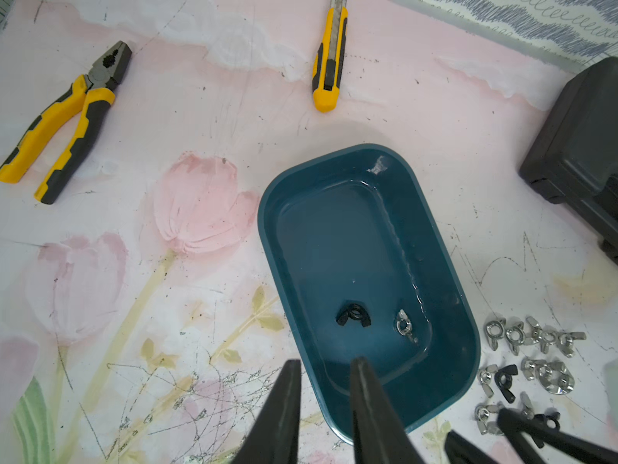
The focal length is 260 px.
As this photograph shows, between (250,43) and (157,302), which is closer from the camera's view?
(157,302)

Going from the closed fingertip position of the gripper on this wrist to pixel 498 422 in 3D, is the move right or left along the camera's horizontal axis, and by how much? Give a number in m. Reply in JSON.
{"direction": "right", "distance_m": 0.145}

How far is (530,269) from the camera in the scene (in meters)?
0.331

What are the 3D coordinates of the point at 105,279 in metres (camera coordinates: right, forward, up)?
(-0.206, 0.280, -0.045)

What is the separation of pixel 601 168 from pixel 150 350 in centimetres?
54.3

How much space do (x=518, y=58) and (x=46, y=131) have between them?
619mm

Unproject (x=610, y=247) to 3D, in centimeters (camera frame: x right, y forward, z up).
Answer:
(42.1, 33.3, -2.0)

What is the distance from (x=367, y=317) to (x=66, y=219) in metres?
0.331

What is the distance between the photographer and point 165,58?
318 millimetres

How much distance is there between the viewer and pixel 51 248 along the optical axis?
28.0 cm

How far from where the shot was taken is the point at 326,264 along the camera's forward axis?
0.992 ft

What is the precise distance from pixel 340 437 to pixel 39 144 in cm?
38.9

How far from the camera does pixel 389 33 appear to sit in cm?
35.7

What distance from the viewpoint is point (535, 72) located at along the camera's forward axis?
14.83 inches

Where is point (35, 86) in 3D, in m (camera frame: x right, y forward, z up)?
(-0.293, 0.297, 0.147)

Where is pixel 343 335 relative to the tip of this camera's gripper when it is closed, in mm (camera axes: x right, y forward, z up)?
(34, 197, -60)

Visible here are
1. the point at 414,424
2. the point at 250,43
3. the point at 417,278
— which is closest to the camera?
the point at 414,424

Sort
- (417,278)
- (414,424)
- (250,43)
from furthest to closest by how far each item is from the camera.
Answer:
(250,43), (417,278), (414,424)

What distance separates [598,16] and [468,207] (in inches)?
13.13

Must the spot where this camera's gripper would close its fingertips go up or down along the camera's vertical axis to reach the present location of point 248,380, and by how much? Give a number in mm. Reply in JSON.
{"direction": "down", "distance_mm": 96}

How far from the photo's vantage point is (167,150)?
0.998ft

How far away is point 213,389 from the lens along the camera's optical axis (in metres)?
0.276

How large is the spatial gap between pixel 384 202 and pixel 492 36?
33.3 cm

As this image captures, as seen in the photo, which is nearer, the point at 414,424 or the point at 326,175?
the point at 414,424

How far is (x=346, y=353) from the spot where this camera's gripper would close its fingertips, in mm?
213

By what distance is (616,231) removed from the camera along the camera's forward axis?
302mm
